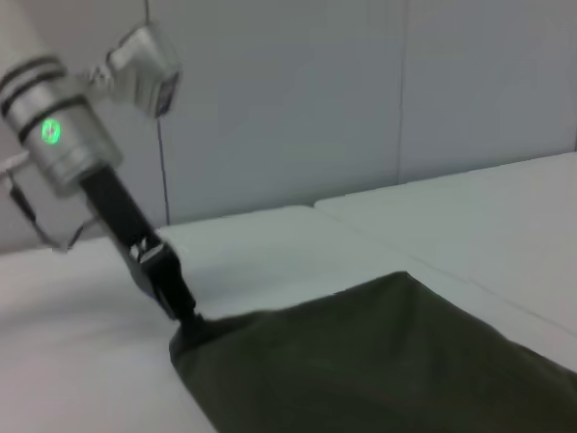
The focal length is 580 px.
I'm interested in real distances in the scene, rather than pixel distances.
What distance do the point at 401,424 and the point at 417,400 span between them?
29mm

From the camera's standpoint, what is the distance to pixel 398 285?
558 millimetres

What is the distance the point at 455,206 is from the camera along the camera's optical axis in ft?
2.765

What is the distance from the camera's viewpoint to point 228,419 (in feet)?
1.256

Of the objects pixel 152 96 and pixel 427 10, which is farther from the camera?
pixel 427 10

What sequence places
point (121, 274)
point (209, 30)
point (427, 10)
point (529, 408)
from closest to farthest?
1. point (529, 408)
2. point (121, 274)
3. point (209, 30)
4. point (427, 10)

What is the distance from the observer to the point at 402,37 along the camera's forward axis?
2.954 feet

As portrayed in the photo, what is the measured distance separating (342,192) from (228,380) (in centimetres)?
55.2

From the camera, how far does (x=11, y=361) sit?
1.590 ft

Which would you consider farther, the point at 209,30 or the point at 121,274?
the point at 209,30

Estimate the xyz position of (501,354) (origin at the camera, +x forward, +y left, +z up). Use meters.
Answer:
(0.452, -0.163, -0.106)

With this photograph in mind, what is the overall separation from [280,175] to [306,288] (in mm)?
315

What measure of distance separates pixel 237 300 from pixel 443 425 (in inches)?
10.19

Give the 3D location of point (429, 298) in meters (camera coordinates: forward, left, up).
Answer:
(0.537, -0.130, -0.075)

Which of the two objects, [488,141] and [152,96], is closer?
[152,96]

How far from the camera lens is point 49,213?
0.740m

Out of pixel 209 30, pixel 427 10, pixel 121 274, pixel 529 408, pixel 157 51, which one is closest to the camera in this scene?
pixel 529 408

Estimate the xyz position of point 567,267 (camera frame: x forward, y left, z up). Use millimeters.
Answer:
(618, -293, -54)

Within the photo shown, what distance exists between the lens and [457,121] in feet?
3.295

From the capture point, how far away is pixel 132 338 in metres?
0.513

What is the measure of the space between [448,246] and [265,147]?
1.002ft

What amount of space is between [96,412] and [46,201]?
0.392 meters

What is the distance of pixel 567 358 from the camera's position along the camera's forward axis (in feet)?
1.479
